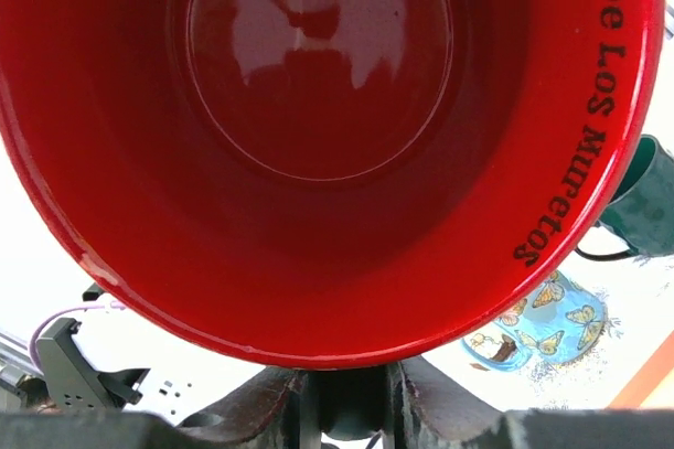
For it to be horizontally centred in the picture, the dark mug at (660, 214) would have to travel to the left.
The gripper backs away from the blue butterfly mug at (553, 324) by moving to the left.
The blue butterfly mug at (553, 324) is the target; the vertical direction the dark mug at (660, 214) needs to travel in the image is down.
